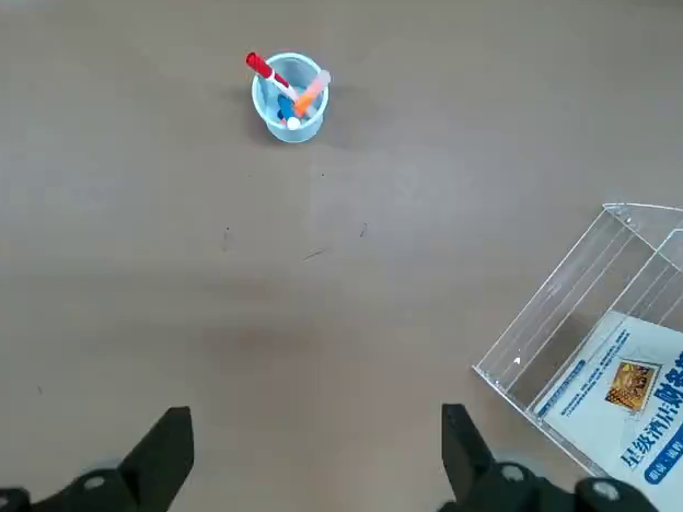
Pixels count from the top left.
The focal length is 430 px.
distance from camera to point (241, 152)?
598 millimetres
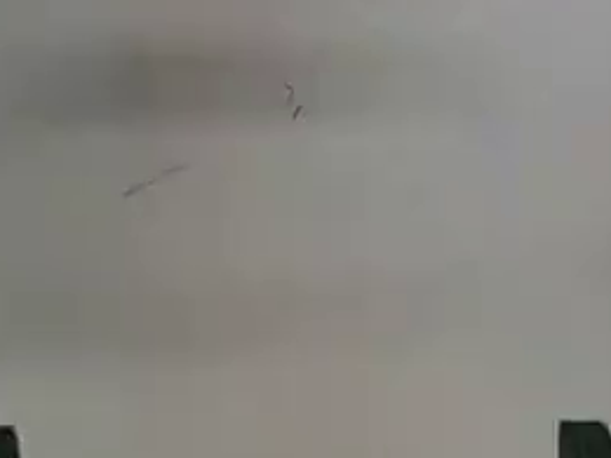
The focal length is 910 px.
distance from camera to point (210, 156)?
427 millimetres
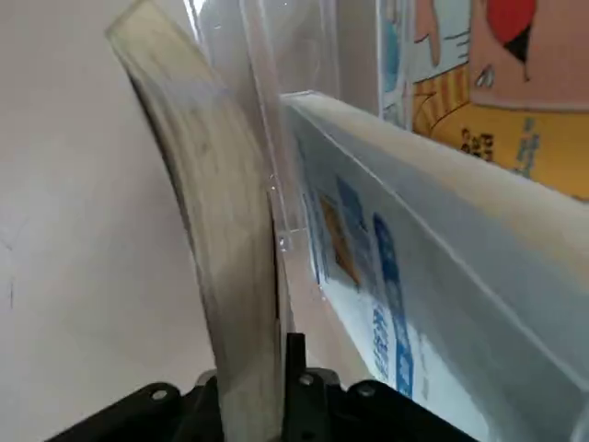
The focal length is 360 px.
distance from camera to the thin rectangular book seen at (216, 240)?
83 millimetres
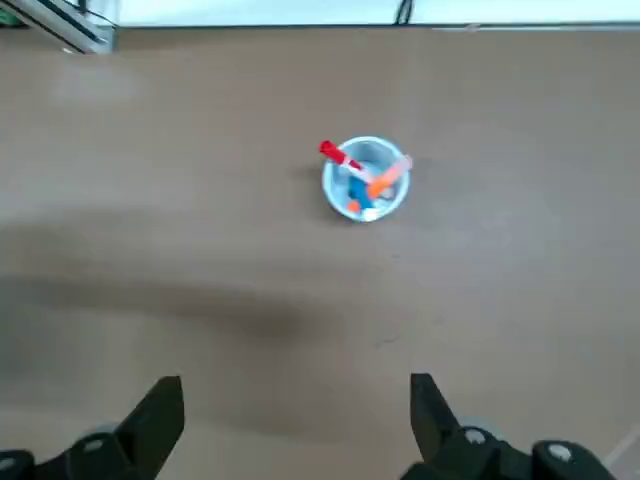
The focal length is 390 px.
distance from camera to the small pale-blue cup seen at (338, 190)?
451 millimetres
